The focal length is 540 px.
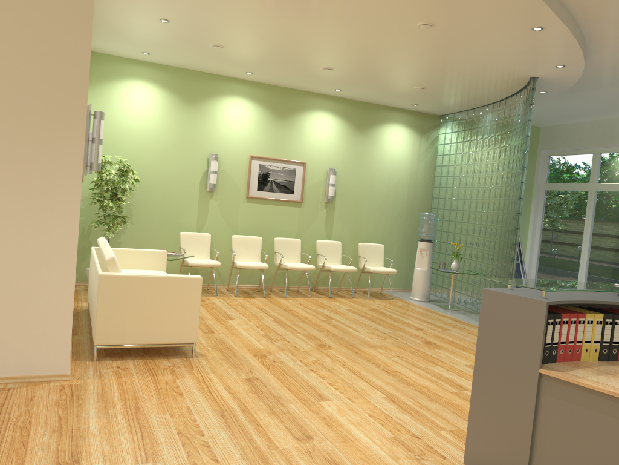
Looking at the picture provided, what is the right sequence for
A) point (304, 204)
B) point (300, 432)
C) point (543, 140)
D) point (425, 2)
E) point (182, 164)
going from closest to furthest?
point (300, 432)
point (425, 2)
point (182, 164)
point (304, 204)
point (543, 140)

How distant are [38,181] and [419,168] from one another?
741 cm

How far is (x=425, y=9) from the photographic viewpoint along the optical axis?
4924 mm

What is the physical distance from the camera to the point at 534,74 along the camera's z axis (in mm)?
6721

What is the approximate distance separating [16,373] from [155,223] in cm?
445

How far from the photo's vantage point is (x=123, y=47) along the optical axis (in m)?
7.25

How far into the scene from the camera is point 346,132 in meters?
9.33

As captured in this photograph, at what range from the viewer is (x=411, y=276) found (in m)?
10.1

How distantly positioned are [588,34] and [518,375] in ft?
13.9

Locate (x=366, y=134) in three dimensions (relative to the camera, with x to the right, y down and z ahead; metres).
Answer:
(1.01, -1.73, 9.50)

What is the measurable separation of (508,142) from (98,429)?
267 inches

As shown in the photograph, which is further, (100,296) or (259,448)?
(100,296)

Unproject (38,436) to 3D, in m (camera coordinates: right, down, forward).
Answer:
(-1.57, 1.18, 3.11)

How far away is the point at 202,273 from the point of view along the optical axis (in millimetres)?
8533

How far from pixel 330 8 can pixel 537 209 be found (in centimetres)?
774

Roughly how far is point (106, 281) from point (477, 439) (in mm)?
3107

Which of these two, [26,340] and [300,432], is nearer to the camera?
[300,432]

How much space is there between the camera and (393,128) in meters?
9.71

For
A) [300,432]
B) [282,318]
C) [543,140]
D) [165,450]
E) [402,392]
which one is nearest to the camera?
[165,450]

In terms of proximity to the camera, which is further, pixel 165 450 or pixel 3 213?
pixel 3 213

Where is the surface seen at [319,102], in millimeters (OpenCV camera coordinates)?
(169, -2208, 9086)

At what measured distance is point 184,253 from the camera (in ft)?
25.7

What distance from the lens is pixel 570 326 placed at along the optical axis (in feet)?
10.1
